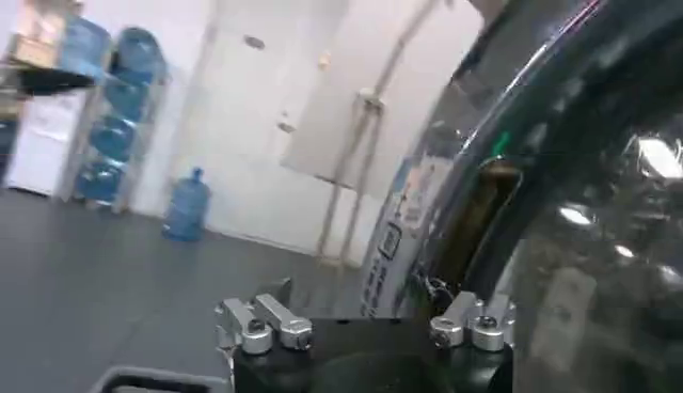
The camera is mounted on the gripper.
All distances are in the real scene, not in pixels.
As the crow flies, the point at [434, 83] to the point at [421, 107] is 0.11 metres.
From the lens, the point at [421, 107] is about 1.50 metres away.
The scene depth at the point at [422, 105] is 1.50 metres.
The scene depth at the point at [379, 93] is 1.43 metres.
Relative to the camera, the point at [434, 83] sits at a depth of 1.49 metres.
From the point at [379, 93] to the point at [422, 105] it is 0.20 metres.
